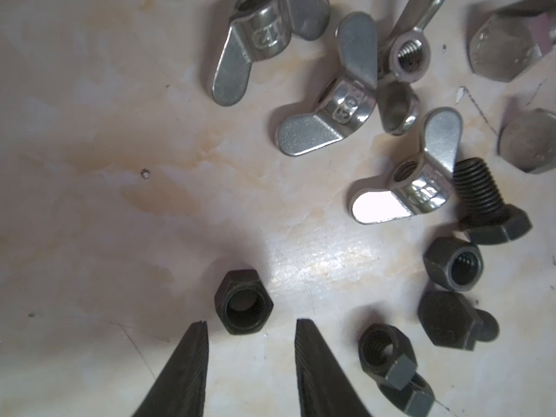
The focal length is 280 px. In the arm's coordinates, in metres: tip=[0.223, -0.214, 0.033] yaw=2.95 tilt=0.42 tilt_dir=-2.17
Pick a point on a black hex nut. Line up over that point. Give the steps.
Black hex nut: at (243, 308)
Spot straight below the gripper: (241, 322)
Offset right in the picture ~ 0.002 m
Offset up in the picture ~ 0.002 m
Picture right, in the arm's axes = (cos(yaw), sin(yaw)) = (cos(2.95), sin(2.95)) = (-0.982, 0.190)
Picture up, in the arm's axes = (-sin(yaw), cos(yaw)) = (-0.190, -0.982)
Move = offset right * picture right + offset up * picture up = 0.002 * (-0.982, 0.190) + 0.002 * (-0.190, -0.982) = (-0.002, -0.002) m
Goal = tip + move = (0.223, -0.214) + (-0.002, -0.002) = (0.221, -0.216) m
Length of the move = sqrt((-0.002)**2 + (-0.002)**2) = 0.003 m
Lined up before the move (within 0.02 m)? 0.003 < 0.02, so yes
